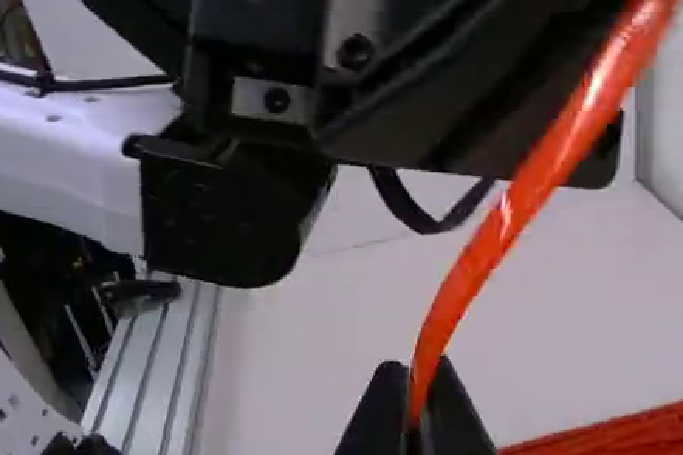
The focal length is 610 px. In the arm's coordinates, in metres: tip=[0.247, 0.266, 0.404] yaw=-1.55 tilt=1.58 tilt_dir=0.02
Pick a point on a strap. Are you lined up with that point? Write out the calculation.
Strap: pixel (533, 183)
Going straight down, the gripper lands: below the image
Gap right in the image ≈ 0.019 m
Gap up in the image ≈ -0.011 m, after correcting for the viewing angle (in raw pixels, the point is above the landing spot)
Image right, in the arm's axes = (cos(yaw), sin(yaw)) = (cos(-1.55), sin(-1.55)) = (0.021, -1.000)
Image up, in the arm's axes = (-sin(yaw), cos(yaw)) = (1.000, 0.021)
Move = gap right · image right + gap up · image up = 0.019 · (0.021, -1.000) + (-0.011) · (1.000, 0.021) = (-0.011, -0.019) m
Goal = tip + move = (0.247, 0.266) + (-0.011, -0.019) = (0.236, 0.247) m
Length of the move = √((-0.011)² + (-0.019)²) = 0.022 m
Lined up (within 0.02 m)? 0.022 ≥ 0.02, so no
